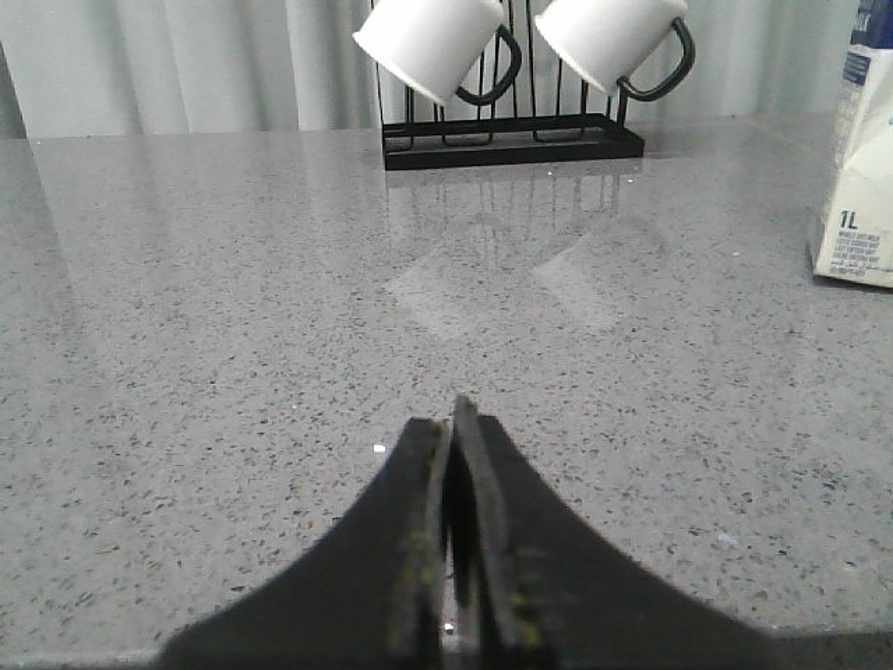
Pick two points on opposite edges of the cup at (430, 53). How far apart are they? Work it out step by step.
Actual span: about 12.2 cm
Opposite edges: (369, 53), (521, 53)
Apparent span = 521 - 369 = 152 px
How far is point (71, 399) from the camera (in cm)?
27.4
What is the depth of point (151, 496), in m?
0.222
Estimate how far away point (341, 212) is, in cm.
47.9
